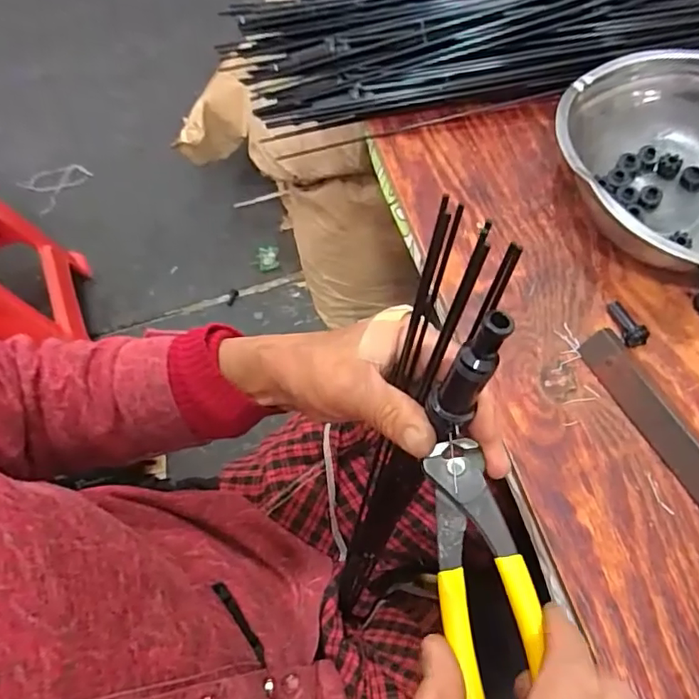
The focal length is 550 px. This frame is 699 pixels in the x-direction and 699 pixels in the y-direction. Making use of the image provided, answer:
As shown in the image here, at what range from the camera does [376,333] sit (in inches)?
11.87

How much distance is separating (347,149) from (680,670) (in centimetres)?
82.0

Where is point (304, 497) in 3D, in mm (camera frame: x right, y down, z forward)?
(-40, 139, 499)

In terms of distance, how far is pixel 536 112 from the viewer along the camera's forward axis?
0.525 m

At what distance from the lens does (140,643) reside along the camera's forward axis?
244 mm

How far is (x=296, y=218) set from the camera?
1.224m

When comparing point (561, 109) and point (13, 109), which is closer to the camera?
point (561, 109)

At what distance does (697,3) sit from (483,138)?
21.4 cm

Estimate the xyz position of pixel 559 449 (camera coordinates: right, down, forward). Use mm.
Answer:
(154, 74, 380)

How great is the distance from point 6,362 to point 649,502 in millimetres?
425

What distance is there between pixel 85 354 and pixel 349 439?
0.238 meters

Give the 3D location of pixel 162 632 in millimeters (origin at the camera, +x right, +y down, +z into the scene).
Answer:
(-88, 136, 258)

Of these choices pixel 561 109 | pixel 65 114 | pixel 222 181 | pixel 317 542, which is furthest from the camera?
pixel 65 114

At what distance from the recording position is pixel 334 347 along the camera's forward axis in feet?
1.000

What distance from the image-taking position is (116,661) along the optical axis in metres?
0.224

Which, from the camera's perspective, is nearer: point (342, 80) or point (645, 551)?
point (645, 551)

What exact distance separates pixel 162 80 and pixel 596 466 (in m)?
1.824

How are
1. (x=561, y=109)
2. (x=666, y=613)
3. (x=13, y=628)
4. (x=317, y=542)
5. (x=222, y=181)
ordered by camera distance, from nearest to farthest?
(x=13, y=628), (x=666, y=613), (x=561, y=109), (x=317, y=542), (x=222, y=181)

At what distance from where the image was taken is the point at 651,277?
0.432 metres

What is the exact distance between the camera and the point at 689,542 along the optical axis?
1.117ft

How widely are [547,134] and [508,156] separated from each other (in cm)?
4.5

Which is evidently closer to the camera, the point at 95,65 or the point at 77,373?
the point at 77,373

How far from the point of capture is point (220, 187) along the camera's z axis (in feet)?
5.202
